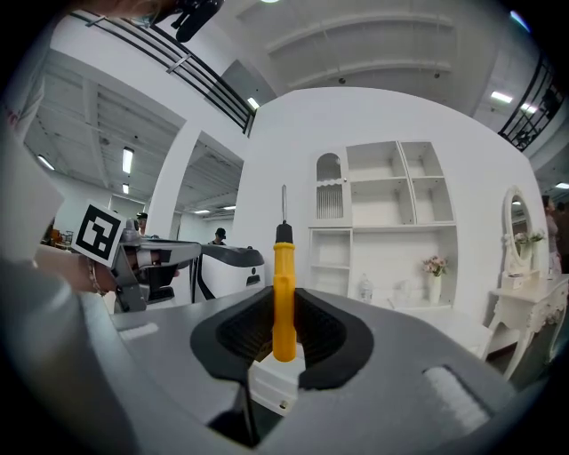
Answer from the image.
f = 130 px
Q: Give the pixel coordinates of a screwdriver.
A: x=282, y=298
